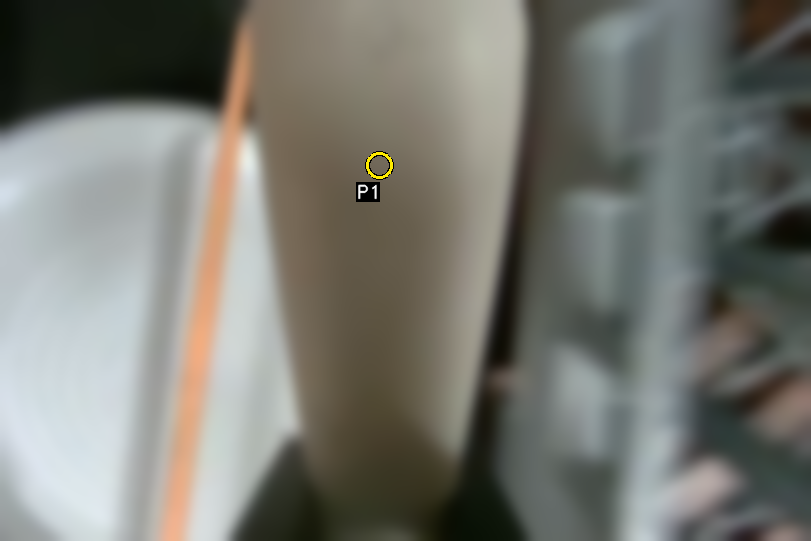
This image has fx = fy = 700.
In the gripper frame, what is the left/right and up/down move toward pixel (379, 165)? right: 2 mm, up: 50 mm
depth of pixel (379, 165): 61 mm
